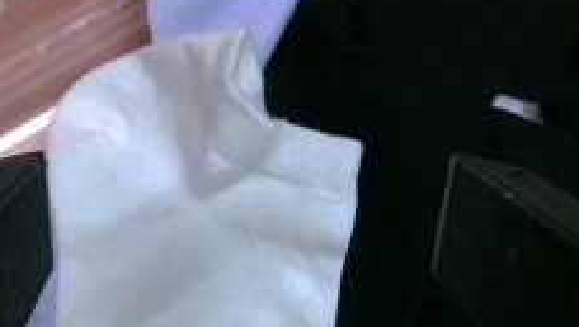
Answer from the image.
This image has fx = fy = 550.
Input: distance camera point column 250, row 257
Give it in centimetres.
Output: About 15.2 cm.
Input: Is point column 242, row 87 less than 8 cm from the camera? Answer yes or no.
Output: No.
Input: Quick one: depth of point column 478, row 117, in centimetres?
Output: About 16.8 cm.
